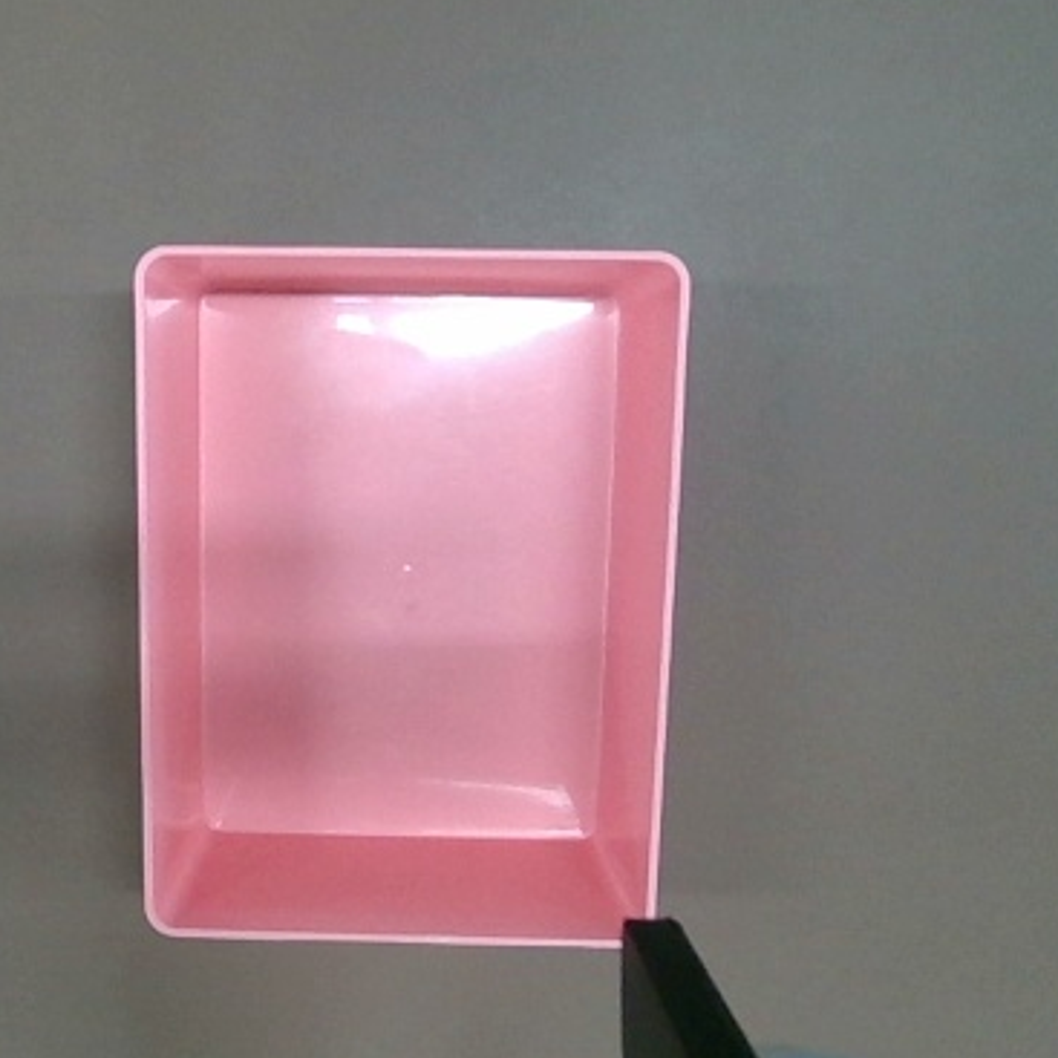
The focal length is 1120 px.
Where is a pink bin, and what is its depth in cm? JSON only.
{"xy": [407, 456], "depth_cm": 59.4}
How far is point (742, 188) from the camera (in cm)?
56.3
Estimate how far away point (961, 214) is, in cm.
56.1
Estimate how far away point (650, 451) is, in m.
0.525
